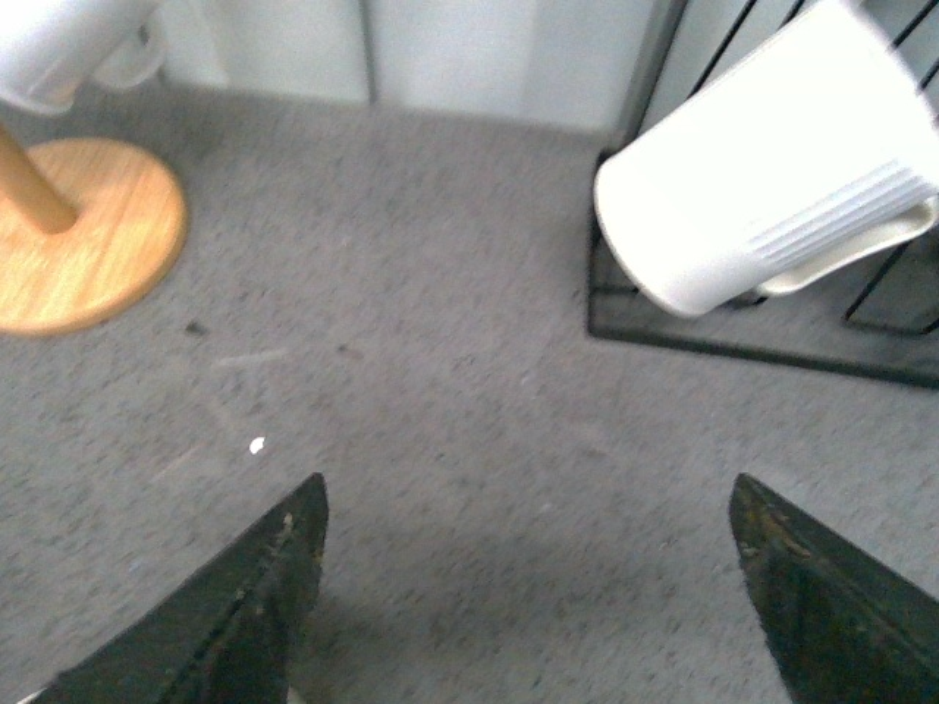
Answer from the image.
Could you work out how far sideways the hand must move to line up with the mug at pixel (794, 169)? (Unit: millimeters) right: 97
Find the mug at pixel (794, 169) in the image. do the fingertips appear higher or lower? lower
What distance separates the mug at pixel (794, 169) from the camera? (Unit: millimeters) 188
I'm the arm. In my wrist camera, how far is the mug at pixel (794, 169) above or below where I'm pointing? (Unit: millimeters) up: 29
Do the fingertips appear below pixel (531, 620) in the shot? no
